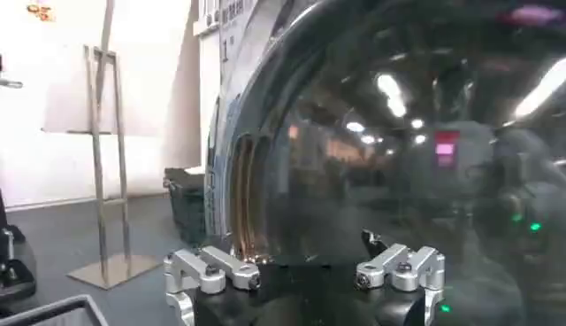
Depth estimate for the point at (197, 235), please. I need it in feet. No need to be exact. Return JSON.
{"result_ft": 6}
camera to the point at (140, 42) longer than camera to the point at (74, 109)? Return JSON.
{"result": true}
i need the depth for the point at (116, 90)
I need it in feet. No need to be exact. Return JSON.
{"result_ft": 5}
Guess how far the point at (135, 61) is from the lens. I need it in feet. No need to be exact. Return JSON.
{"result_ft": 5}
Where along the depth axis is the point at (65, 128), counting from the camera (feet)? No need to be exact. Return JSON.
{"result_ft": 4}
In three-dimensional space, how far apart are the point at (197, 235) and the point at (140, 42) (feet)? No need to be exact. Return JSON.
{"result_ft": 4}
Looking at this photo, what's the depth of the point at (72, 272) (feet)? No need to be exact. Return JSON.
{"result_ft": 5}
